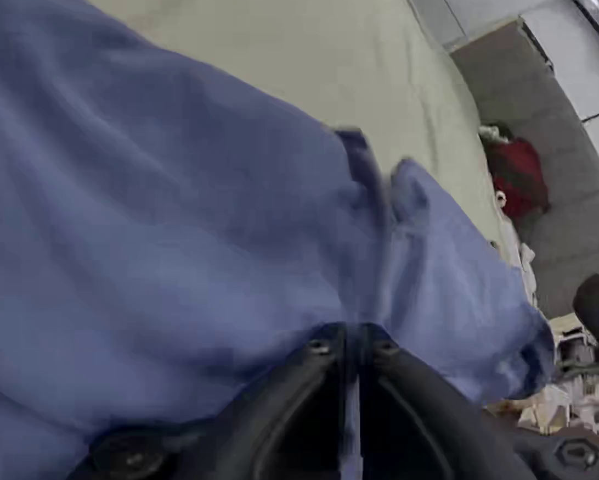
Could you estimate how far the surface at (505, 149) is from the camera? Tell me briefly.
Roughly 74.3 cm from the viewpoint.
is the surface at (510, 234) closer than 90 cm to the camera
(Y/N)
Y
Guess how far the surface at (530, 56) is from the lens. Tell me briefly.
Around 77.8 cm.
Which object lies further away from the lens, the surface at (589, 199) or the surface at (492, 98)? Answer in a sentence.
The surface at (492, 98) is further away.
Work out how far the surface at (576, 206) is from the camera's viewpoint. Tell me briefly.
65.8 cm from the camera.
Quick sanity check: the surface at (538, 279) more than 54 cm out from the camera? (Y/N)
Y
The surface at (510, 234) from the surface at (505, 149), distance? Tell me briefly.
About 26.8 cm.
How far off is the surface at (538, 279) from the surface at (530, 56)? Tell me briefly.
~81.4 cm
